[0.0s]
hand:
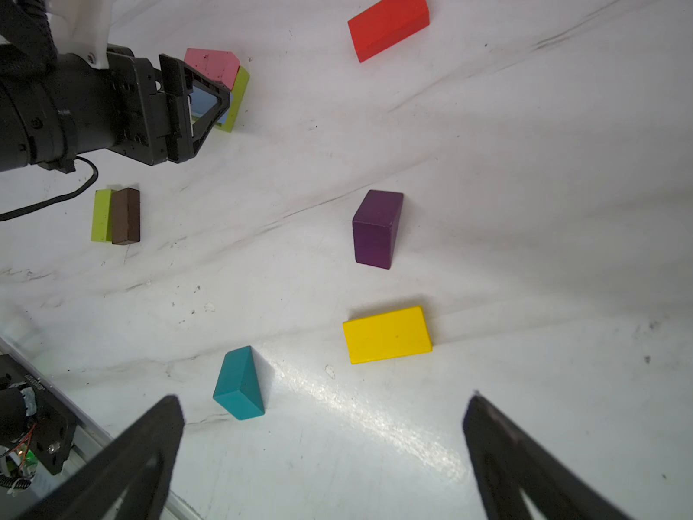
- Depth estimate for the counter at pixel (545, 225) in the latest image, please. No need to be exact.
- 21 centimetres
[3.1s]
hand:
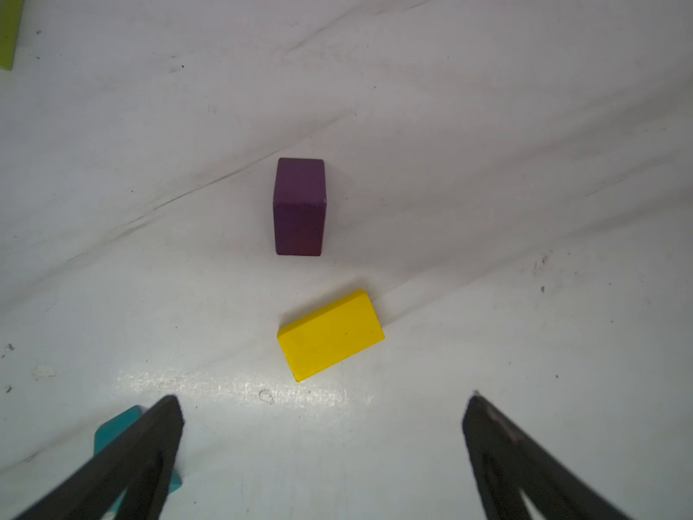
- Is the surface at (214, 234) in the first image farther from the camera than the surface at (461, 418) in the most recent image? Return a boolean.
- true
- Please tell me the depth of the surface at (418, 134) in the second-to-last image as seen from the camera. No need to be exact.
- 23 centimetres
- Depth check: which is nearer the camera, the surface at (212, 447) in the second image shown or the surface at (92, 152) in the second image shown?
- the surface at (92, 152) in the second image shown
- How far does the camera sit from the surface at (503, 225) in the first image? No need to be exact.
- 21 centimetres
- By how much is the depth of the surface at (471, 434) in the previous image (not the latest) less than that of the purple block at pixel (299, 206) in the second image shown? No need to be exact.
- 6 centimetres
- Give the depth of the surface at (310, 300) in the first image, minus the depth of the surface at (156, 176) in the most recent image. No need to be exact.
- 9 centimetres
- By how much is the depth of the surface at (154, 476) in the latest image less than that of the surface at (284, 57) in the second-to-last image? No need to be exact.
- 19 centimetres
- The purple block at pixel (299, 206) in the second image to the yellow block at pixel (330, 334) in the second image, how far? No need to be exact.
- 7 centimetres
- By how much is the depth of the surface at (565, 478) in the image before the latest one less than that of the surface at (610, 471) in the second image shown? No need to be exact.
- 17 centimetres
